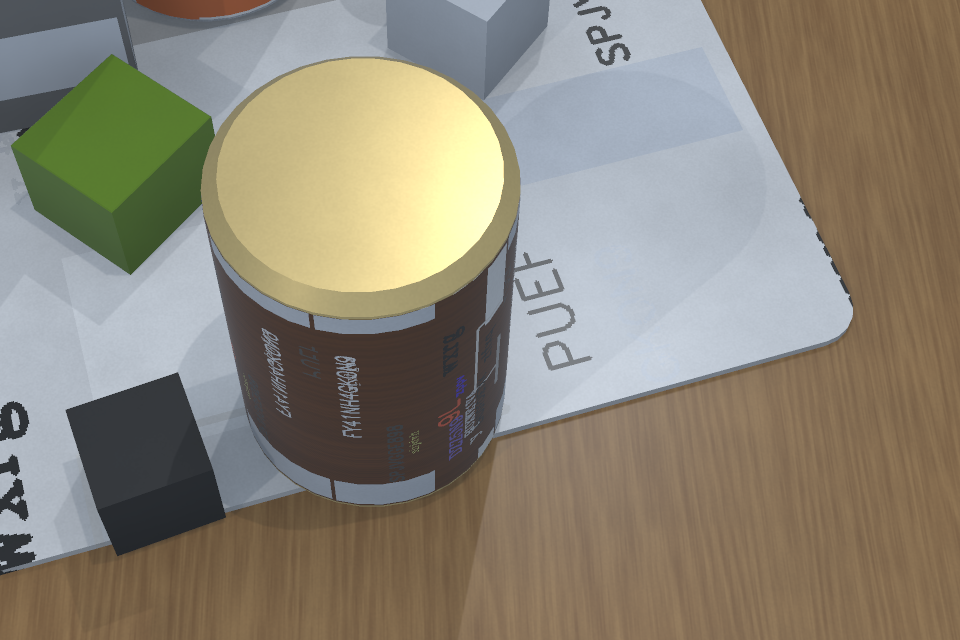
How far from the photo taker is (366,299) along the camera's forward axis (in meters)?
0.36

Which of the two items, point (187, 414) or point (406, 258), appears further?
point (187, 414)

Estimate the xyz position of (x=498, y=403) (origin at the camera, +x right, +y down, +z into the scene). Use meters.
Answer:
(0.005, 0.023, 0.445)

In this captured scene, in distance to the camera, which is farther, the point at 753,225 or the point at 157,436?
the point at 753,225

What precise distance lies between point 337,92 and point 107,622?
15.8cm

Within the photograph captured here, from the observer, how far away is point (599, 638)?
0.43 m

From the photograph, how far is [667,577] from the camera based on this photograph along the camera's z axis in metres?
0.45

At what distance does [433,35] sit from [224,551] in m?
0.18

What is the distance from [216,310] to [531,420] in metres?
0.10

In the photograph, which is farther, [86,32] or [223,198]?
[86,32]

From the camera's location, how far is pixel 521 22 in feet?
1.69

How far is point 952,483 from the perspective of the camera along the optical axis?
46.1 centimetres

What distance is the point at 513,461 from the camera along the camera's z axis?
46.1cm

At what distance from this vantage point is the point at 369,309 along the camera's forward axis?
357mm

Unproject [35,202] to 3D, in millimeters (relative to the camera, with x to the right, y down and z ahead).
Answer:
(-135, -36, 491)

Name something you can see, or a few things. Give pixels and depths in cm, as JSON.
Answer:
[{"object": "can", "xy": [366, 273], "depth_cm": 35.9}]

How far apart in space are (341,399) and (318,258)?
0.149 feet

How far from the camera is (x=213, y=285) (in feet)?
1.59
